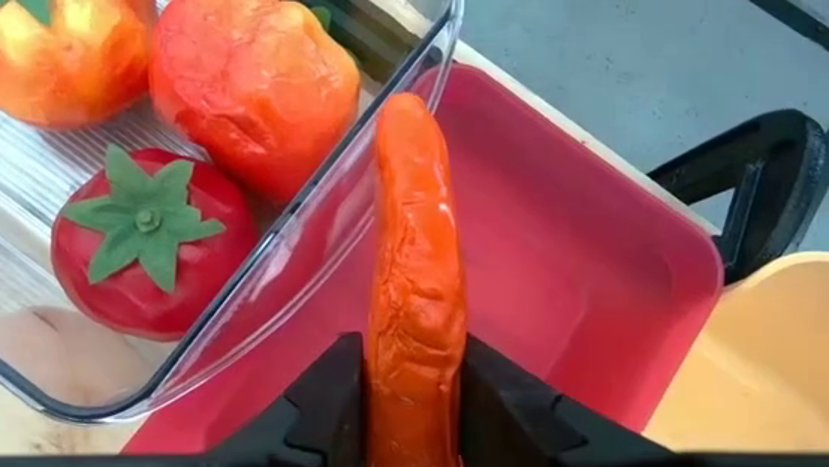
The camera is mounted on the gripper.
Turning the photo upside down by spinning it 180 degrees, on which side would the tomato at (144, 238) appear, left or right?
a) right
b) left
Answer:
a
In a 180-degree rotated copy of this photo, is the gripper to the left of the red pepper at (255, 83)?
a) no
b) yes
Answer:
b
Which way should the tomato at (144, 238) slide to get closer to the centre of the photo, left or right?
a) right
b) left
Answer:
a
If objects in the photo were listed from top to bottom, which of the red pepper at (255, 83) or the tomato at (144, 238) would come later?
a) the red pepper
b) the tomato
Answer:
b
